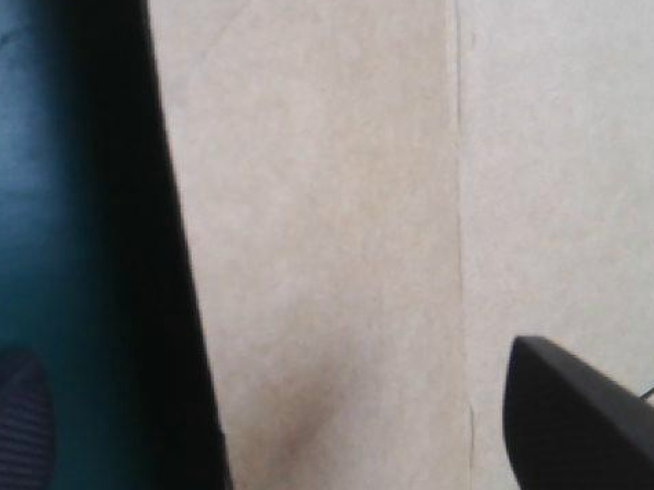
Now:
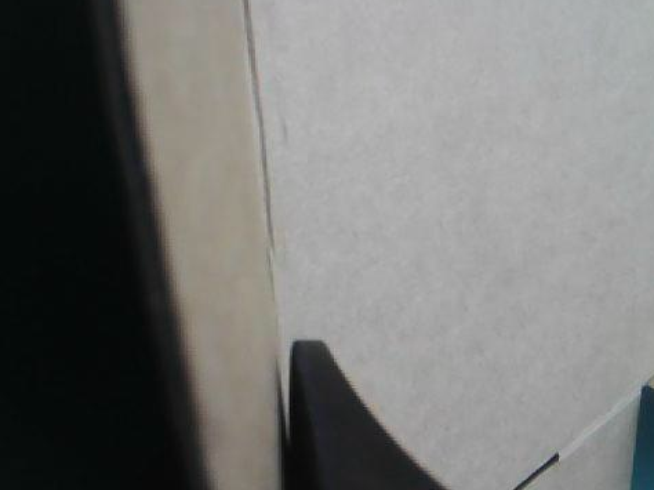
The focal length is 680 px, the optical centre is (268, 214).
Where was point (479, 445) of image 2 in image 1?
[608, 348]
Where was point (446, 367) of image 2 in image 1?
[585, 269]
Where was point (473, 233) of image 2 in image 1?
[611, 150]
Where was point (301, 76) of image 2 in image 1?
out of view
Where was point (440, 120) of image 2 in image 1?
[589, 44]
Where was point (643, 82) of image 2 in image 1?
out of view
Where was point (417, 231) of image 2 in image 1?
[567, 141]
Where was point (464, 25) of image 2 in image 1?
out of view
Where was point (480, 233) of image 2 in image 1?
[617, 152]
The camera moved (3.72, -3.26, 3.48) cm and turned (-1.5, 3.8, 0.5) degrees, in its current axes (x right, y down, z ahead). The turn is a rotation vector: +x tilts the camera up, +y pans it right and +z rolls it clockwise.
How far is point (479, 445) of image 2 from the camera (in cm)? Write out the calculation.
In image 1: (608, 348)
Lens distortion: small
Corrected for the turn = (608, 348) rotated by (1.5, -3.8, -0.5) degrees = (553, 323)
Disparity in y = 323 - 445 = -122 px
Pixels from centre = 323 - 214 = 109 px
Depth = (focal length * move down - pixels from centre * move ahead) / disparity = (680 * (-3.26) - 109 * 3.48) / (-122) = (-2216.8 - 379.32) / (-122) = -2596.12 / (-122) = 21.3 cm
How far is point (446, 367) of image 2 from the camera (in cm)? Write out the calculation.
In image 1: (585, 269)
Lens distortion: small
Corrected for the turn = (585, 269) rotated by (1.5, -3.8, -0.5) degrees = (532, 247)
Disparity in y = 247 - 367 = -120 px
Pixels from centre = 247 - 214 = 33 px
Depth = (focal length * move down - pixels from centre * move ahead) / disparity = (680 * (-3.26) - 33 * 3.48) / (-120) = (-2216.8 - 114.84) / (-120) = -2331.64 / (-120) = 19.4 cm
